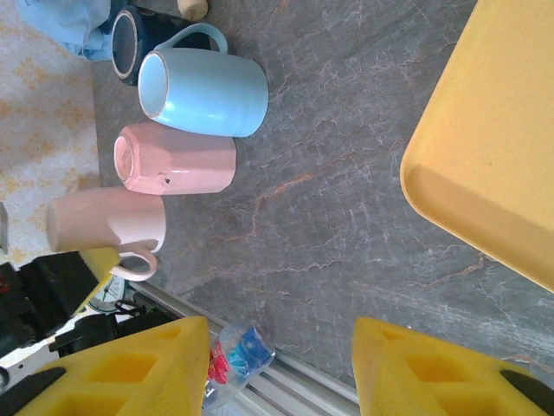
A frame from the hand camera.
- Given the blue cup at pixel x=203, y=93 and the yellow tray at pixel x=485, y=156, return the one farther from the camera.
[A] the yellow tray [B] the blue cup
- B
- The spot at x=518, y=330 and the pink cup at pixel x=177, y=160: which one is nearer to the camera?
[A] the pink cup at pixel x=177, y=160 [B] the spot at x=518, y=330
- B
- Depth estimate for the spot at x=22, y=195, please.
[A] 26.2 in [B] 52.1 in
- A
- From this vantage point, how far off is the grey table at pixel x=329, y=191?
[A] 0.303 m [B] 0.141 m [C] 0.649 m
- A
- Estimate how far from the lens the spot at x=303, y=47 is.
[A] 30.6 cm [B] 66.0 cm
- A
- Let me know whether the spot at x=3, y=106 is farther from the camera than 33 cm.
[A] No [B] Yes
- B
